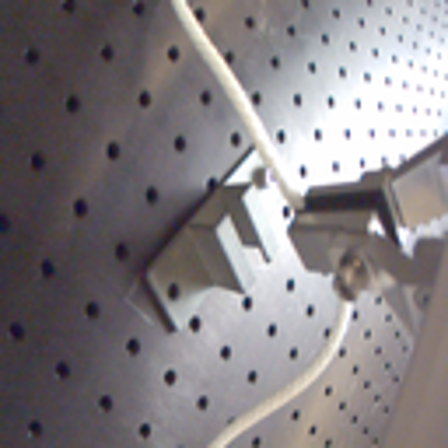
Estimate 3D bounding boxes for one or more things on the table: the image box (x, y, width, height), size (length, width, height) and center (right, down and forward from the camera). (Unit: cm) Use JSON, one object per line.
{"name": "metal bracket", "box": [147, 182, 133, 147], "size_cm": [5.6, 3.1, 2.9], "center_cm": [-0.6, 1.3, 17.8]}

